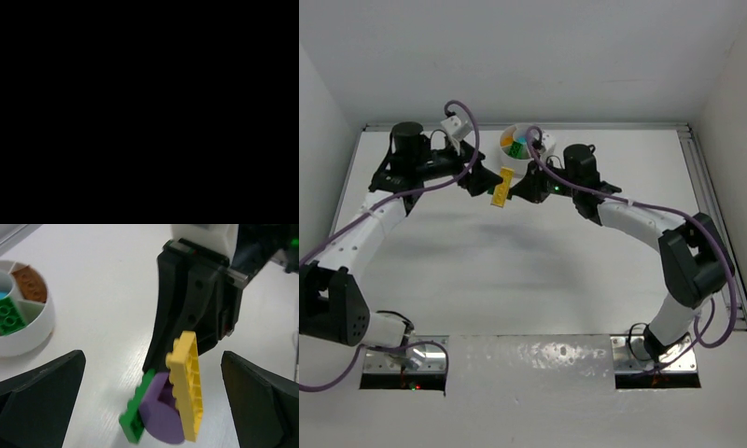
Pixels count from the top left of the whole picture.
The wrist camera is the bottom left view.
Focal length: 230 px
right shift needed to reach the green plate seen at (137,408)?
No
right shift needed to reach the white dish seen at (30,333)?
No
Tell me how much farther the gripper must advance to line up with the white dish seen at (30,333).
Around 13.5 centimetres
